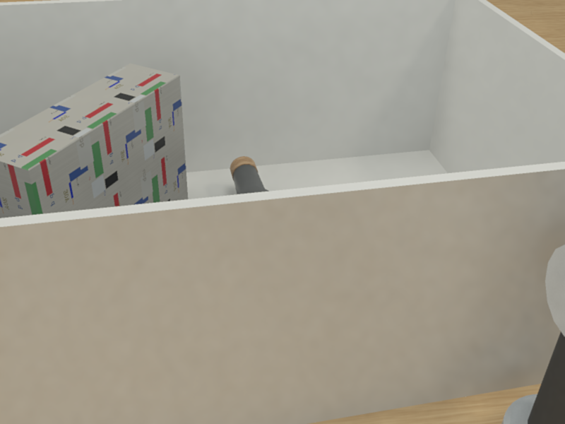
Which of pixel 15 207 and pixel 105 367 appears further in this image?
pixel 15 207

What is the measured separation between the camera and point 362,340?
487 millimetres

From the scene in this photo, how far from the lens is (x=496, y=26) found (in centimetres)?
69.5

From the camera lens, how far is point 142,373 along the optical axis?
17.97 inches

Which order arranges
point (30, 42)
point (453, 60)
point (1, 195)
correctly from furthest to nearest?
point (453, 60), point (30, 42), point (1, 195)

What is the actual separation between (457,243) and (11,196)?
349mm

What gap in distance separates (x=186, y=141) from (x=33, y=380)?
418mm

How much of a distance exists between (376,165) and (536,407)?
43.3cm

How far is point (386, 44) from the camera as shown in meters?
0.789

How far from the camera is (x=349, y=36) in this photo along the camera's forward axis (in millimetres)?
772

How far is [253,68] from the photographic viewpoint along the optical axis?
76.9cm

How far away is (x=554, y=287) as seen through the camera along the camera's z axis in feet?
1.378

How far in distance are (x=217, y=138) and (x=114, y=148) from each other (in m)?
0.228

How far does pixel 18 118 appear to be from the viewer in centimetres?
74.1

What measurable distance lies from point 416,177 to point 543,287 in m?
0.157

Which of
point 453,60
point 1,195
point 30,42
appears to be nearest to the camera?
point 1,195

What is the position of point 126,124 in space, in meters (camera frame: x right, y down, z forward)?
(-0.141, -0.079, 0.602)

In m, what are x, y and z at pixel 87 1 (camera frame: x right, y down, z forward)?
(-0.202, -0.218, 0.688)

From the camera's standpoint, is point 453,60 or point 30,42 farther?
point 453,60

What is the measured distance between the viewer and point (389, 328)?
0.486 m

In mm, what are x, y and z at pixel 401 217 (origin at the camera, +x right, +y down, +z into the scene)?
(77, 3, 427)

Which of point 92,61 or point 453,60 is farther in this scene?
point 453,60

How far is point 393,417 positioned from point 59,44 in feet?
1.650
